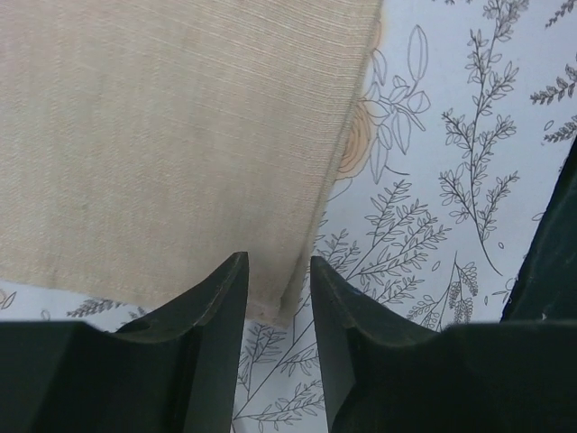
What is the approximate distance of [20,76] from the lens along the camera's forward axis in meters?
0.130

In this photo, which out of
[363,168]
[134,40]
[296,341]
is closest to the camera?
[134,40]

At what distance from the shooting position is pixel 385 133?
0.491 ft

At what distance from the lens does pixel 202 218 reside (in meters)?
0.152

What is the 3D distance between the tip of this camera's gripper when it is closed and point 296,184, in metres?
0.034

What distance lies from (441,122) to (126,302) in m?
0.160

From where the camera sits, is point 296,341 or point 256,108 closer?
point 256,108

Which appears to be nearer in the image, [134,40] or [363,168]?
[134,40]

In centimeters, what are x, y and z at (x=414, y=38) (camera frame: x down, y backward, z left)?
(-7.2, -14.0, -5.3)

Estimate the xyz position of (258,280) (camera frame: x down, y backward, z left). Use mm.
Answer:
(28, -163, 11)

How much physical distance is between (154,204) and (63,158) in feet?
0.128

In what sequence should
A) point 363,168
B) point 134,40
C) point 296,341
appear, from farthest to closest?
point 296,341 → point 363,168 → point 134,40

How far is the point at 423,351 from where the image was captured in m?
0.032

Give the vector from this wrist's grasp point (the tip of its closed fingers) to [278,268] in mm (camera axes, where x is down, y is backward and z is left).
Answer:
(4, -13, 0)

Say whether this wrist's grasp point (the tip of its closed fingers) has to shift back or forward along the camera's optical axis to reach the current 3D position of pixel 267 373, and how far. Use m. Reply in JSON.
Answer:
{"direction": "forward", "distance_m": 0.029}

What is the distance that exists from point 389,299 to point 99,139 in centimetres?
14.8

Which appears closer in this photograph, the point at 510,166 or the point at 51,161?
the point at 51,161

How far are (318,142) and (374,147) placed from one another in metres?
0.024

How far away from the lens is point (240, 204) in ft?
0.499

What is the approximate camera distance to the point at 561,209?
0.556 ft

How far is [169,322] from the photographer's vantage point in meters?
0.077

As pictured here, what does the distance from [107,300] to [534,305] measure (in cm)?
21.6

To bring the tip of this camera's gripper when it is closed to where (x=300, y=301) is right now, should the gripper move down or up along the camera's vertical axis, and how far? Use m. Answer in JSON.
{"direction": "down", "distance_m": 0.021}

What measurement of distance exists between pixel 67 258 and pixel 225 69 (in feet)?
0.342

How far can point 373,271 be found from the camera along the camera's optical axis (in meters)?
0.168

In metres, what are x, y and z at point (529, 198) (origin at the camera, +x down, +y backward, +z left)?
(-0.010, -0.166, -0.118)

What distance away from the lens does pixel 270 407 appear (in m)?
0.185
